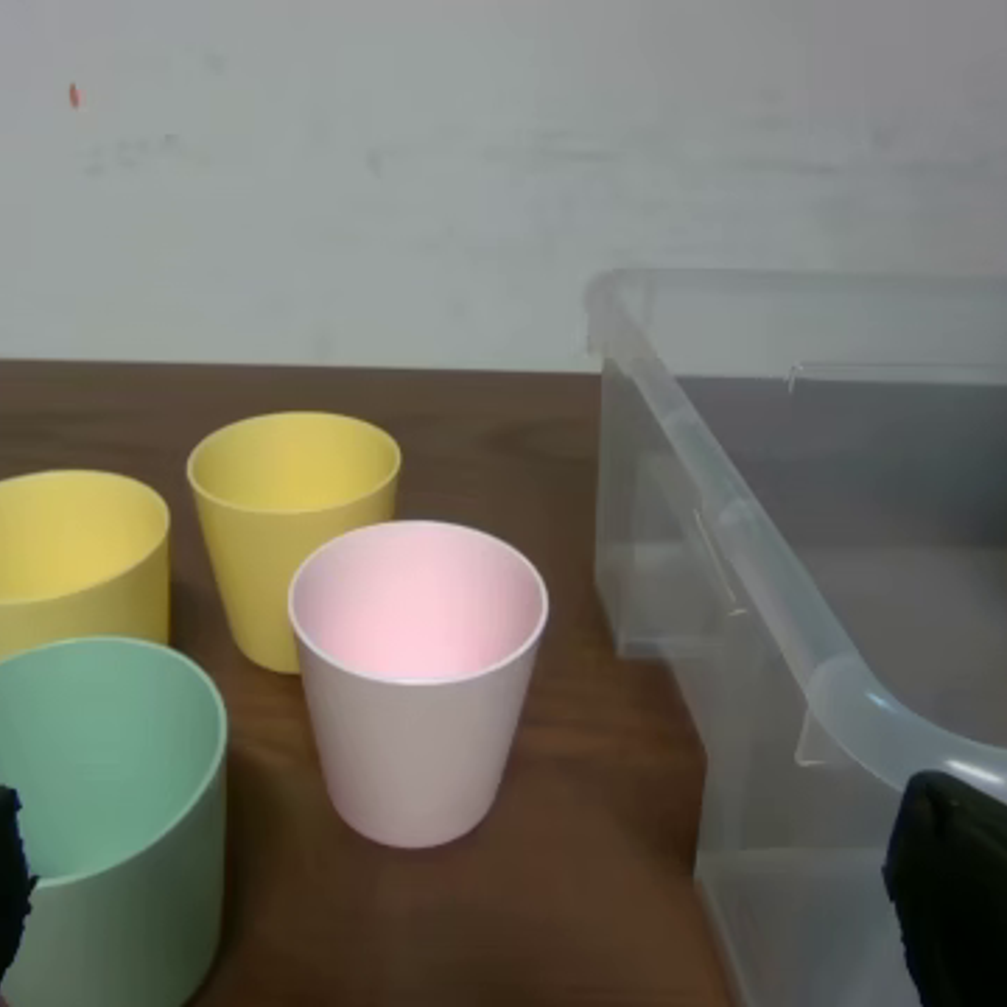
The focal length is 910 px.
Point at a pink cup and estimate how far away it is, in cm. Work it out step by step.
Location: (418, 591)
Endpoints: (355, 829), (440, 525)
Size in the image = sqrt((440 - 355)**2 + (829 - 525)**2) = 316 px
Physical size ~ 9.9 cm
Depth = focal length * physical size / size in the image = 910 * 9.9 / 316 = 28.5 cm
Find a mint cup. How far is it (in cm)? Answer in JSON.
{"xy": [88, 725], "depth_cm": 25.3}
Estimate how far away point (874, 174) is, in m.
0.534
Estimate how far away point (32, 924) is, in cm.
18.5
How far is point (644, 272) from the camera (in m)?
0.357
